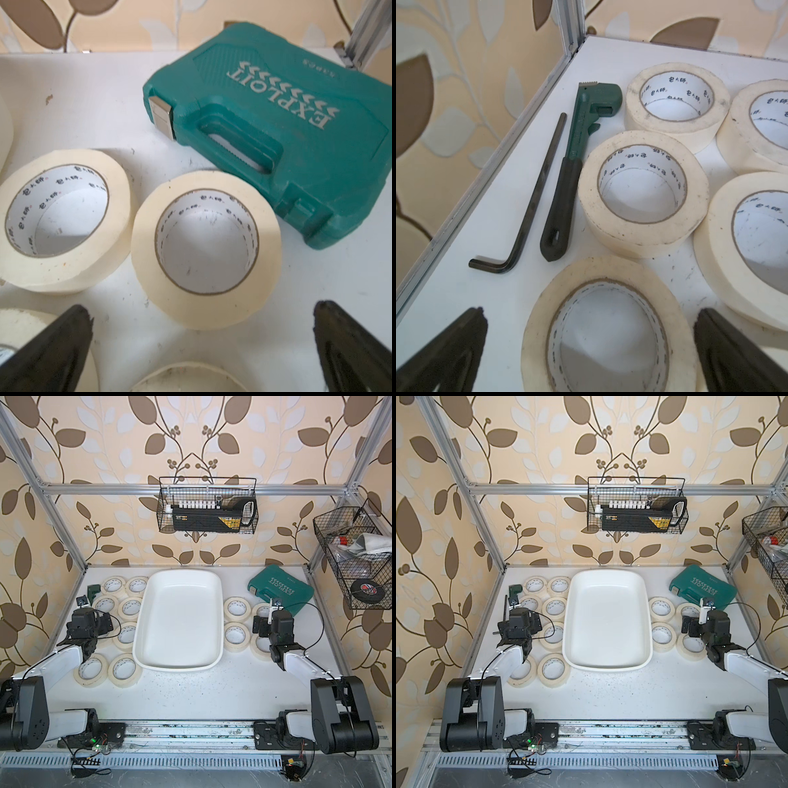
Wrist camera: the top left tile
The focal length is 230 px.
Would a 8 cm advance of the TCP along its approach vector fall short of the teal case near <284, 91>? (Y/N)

Y

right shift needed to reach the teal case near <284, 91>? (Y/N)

Y

